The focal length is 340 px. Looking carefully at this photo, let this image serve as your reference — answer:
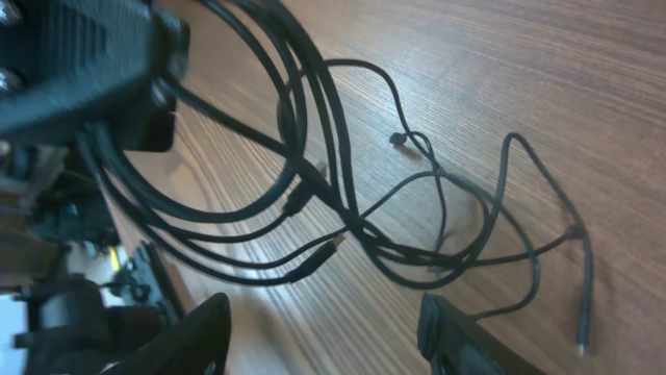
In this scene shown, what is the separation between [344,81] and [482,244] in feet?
0.811

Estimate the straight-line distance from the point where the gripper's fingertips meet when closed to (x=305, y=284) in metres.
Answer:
0.276

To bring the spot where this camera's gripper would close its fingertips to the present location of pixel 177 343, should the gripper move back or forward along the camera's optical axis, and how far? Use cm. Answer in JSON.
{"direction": "back", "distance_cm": 3.1}

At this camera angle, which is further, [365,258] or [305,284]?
[305,284]

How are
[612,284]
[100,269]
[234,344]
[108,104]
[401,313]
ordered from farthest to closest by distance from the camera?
1. [100,269]
2. [234,344]
3. [401,313]
4. [612,284]
5. [108,104]

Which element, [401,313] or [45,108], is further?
[401,313]

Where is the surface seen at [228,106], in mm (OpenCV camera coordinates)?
(-157, -124, 524)

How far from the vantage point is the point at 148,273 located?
0.468m

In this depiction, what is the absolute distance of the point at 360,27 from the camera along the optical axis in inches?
16.96

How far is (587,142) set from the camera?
26.7 cm

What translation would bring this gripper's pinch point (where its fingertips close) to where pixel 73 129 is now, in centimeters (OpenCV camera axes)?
(-8.4, -5.4, 1.5)

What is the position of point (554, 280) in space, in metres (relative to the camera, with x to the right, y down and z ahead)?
(0.169, 0.071, 0.252)

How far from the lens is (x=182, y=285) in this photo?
46.1 centimetres

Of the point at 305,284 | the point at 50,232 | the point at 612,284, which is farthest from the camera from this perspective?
the point at 50,232

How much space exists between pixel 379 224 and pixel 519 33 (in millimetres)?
228

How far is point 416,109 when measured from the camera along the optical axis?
354 mm

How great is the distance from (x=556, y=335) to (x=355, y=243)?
180mm

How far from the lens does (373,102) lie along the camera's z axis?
386 mm

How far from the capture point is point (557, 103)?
0.286m

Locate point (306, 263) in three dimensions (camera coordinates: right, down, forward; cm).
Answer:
(-2.5, 8.2, 36.4)

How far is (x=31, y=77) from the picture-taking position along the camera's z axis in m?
0.106

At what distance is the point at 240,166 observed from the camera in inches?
18.45

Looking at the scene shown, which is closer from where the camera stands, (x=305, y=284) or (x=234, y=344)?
(x=305, y=284)

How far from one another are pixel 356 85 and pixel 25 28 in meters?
0.334

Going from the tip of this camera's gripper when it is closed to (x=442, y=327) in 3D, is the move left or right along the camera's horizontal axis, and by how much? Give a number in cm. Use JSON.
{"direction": "right", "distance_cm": 2.7}

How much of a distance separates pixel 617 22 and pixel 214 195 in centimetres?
47.5

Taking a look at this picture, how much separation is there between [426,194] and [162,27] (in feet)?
0.906
